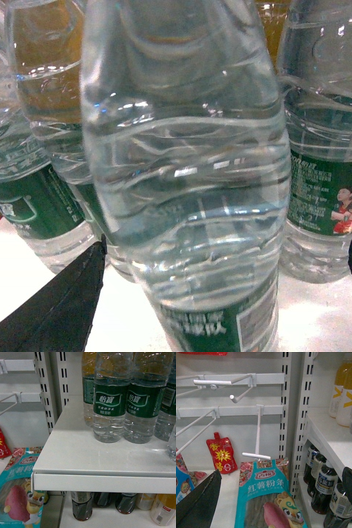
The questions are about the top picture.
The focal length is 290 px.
Q1. Which is farther out, the glossy green label seen at (220, 316) or point (33, 237)?
A1. point (33, 237)

Q2. Which is farther out, point (338, 205) or point (22, 139)?
A2. point (22, 139)

Q3. Which is farther out, point (14, 112) or point (121, 330)?
A3. point (121, 330)

Q4. distance from camera to point (66, 82) (centimeters)?
A4. 14.1

Q5. How far does point (66, 59) lie from the point of view of this shot (centimeters)?
A5. 13.7

